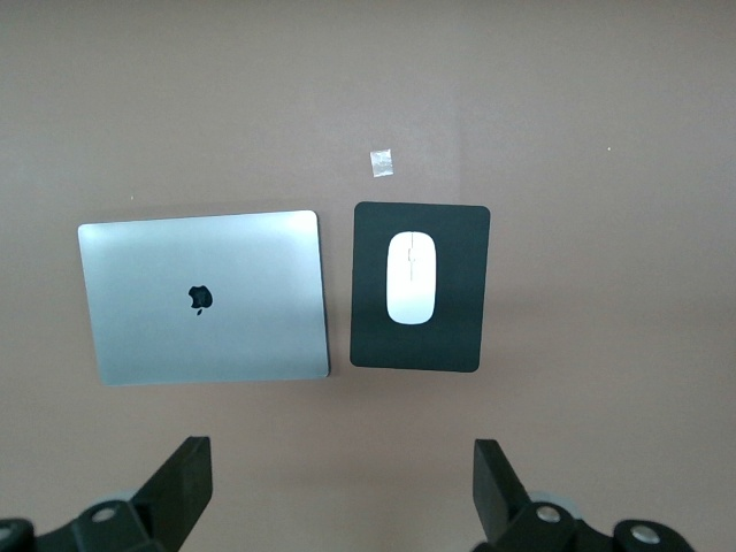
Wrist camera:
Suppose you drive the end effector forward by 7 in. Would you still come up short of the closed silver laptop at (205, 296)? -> yes
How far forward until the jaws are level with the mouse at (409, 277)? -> 39.2 cm along the approach axis.
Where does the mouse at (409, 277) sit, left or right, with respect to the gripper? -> Looks like right.
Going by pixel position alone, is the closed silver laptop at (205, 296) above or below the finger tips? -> In the photo, the closed silver laptop at (205, 296) is above the finger tips.
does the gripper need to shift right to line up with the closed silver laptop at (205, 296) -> no
